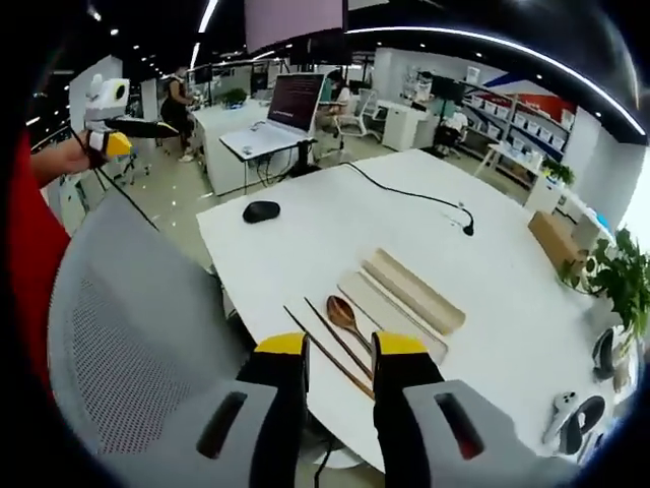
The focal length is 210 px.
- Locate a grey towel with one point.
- I can't find the grey towel in this picture.
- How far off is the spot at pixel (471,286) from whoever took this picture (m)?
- Close to 0.412 metres.
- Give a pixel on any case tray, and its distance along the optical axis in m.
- (391,310), 0.363 metres
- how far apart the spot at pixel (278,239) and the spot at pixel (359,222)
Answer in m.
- I get 0.209 metres.
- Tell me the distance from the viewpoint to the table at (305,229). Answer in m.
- The table at (305,229) sits about 0.519 metres away.
